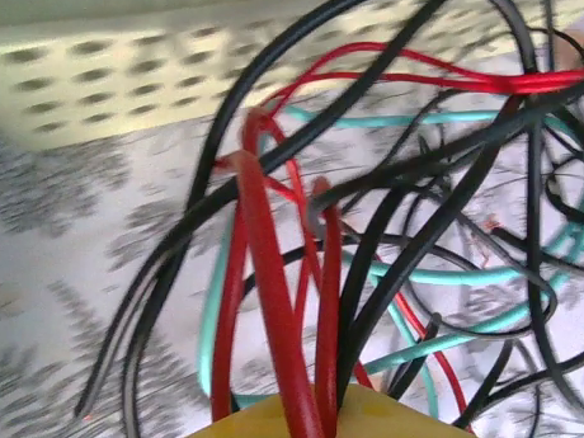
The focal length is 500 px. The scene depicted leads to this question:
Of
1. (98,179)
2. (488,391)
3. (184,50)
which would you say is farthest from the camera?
(488,391)

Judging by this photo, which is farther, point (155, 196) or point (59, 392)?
point (155, 196)

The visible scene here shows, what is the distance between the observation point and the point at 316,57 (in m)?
0.18

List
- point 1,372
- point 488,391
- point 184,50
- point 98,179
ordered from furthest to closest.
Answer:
point 488,391 → point 98,179 → point 1,372 → point 184,50

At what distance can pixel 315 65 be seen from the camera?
0.19 m

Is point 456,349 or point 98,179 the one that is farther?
point 456,349

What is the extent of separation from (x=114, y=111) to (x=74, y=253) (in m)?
0.05

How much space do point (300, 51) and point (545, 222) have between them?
158 mm

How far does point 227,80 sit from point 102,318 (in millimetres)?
92

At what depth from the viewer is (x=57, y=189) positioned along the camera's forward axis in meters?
0.18

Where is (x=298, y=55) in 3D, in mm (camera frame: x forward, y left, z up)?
(173, -3, 57)

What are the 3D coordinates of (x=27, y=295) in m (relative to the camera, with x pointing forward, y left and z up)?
(0.168, 0.088, -0.025)

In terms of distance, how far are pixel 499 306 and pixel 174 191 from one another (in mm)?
154

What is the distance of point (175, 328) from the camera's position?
17.9 cm

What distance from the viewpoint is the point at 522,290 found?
0.753ft

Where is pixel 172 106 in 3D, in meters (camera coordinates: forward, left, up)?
(0.177, 0.042, 0.040)

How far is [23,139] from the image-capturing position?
6.48 inches

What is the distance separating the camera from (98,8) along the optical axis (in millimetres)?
197

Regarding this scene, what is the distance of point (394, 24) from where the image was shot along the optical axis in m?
0.17

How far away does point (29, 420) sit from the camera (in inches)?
6.25

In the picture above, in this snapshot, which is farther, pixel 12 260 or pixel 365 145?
pixel 365 145

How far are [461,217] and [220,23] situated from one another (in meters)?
0.14

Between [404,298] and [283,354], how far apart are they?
0.514ft
